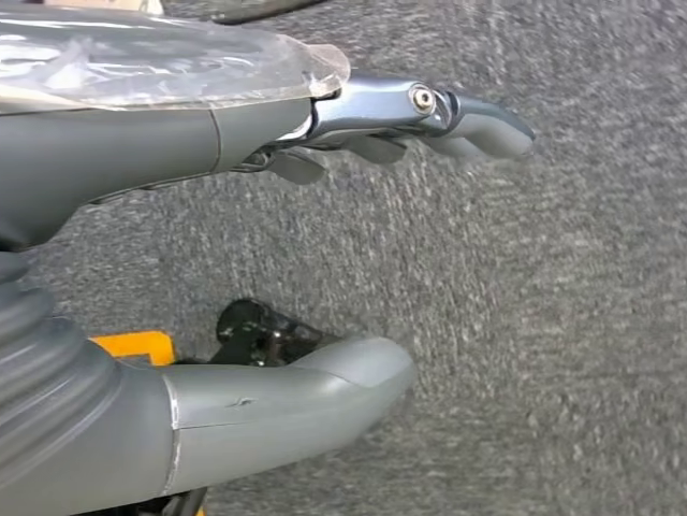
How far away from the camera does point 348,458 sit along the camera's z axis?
73.8cm

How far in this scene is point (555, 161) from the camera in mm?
630

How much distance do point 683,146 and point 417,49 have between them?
398 mm

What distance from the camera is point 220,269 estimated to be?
2.568 feet

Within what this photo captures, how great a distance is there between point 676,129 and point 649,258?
179 millimetres

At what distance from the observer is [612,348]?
61.9 centimetres

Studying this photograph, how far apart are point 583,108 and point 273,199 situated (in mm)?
480

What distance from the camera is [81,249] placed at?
86.2cm

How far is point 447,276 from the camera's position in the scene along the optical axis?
2.218 feet

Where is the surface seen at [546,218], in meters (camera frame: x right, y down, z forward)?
(0.291, -0.056, 0.635)

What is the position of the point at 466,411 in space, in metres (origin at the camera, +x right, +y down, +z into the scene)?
(0.186, 0.231, 0.679)

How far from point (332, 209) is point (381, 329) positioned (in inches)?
7.87

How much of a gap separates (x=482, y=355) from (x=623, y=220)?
276 mm

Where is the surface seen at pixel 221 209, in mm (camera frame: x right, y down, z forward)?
(-196, -79, 777)

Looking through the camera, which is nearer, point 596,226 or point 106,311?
point 596,226

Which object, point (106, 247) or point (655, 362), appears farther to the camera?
point (106, 247)

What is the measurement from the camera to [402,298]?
0.697 meters

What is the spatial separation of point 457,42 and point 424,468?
64.3 cm

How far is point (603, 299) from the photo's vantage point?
2.034ft

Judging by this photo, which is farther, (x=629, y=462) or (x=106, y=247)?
(x=106, y=247)

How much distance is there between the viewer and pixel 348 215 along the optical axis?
0.714 meters
